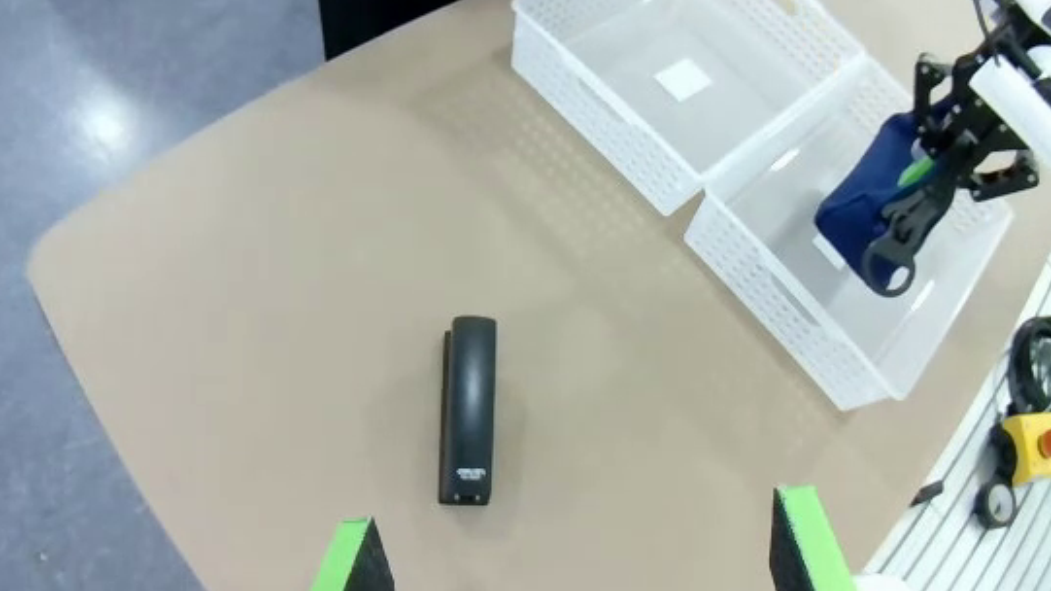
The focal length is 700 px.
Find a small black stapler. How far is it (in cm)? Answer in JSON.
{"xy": [469, 413], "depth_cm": 42.1}
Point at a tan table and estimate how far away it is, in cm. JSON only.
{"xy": [236, 294], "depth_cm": 47.5}
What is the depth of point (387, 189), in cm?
52.9
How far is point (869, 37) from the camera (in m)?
0.72
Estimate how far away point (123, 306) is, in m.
0.46
